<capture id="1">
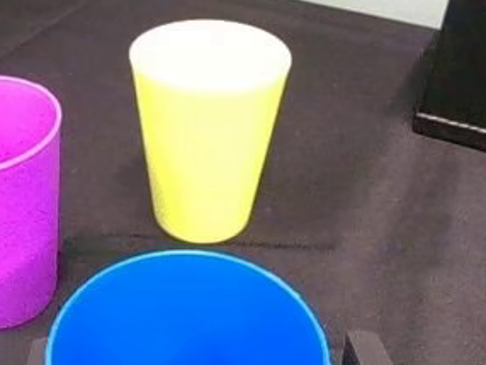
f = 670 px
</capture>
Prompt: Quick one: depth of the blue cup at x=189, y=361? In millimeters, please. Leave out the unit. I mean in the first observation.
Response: 193

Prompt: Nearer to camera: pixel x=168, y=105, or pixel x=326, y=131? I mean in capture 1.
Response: pixel x=168, y=105

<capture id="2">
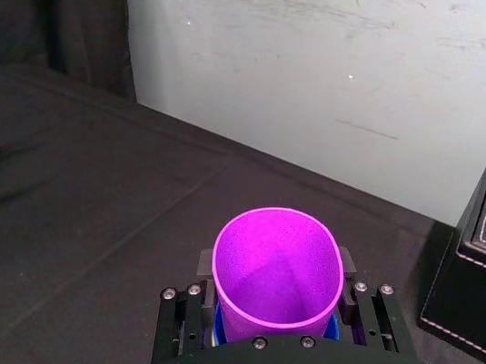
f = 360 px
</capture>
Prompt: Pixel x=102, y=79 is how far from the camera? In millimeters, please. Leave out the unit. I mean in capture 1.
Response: 413

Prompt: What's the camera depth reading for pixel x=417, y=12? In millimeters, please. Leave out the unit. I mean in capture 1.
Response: 759

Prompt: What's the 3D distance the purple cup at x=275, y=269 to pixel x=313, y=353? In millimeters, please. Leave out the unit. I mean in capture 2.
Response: 78

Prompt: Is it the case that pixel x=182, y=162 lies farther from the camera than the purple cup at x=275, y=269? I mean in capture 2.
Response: yes

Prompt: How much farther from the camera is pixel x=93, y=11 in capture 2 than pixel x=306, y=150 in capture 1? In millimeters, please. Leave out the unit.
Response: 375

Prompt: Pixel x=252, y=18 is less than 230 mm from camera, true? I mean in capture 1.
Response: no

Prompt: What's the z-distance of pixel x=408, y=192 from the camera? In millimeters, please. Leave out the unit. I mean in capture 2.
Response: 666

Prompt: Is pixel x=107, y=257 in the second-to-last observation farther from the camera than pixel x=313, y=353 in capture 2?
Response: yes

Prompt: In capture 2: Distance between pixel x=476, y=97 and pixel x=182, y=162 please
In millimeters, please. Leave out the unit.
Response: 448

